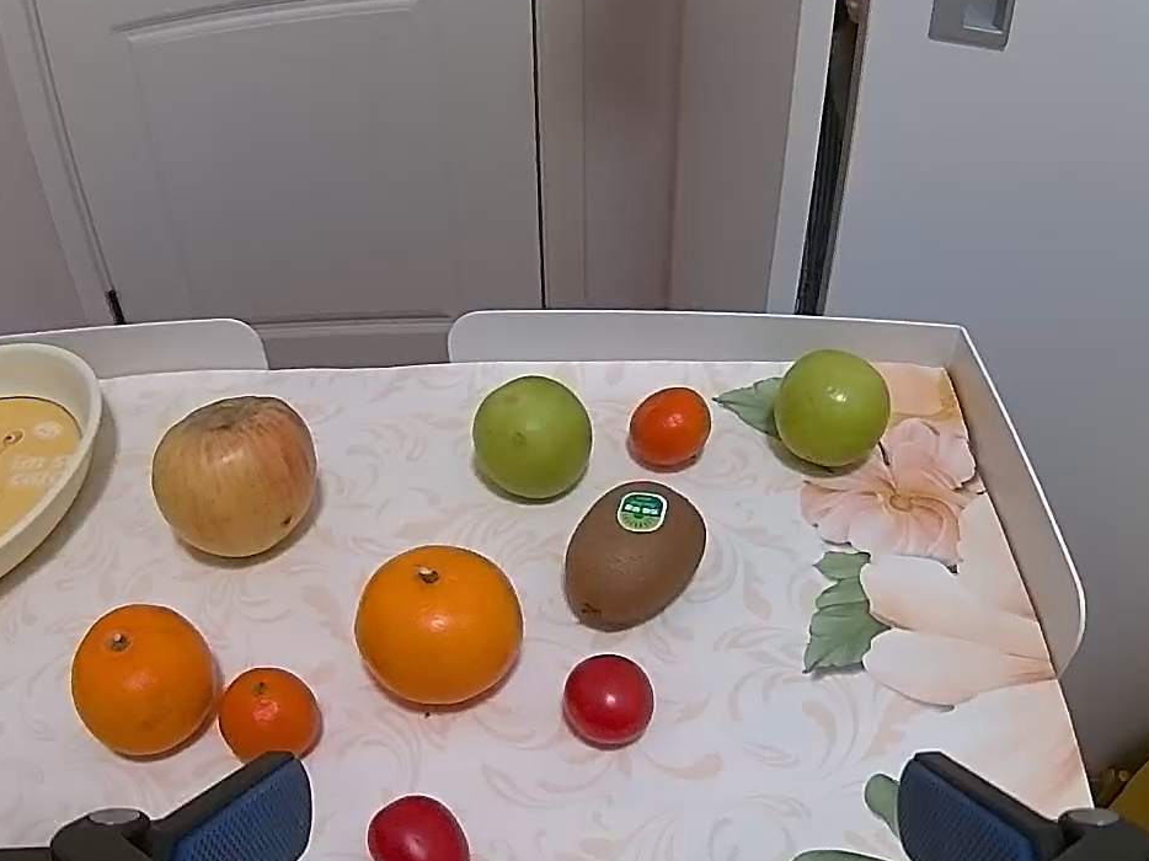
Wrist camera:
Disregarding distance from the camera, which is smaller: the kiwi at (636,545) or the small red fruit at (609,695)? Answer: The small red fruit
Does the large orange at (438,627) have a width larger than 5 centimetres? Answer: Yes
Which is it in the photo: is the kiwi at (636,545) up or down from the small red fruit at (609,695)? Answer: Up
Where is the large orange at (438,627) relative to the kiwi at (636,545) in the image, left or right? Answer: Left
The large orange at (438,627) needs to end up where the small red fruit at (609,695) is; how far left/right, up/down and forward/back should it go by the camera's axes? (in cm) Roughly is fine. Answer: 6 centimetres right / 2 centimetres down / 0 centimetres forward
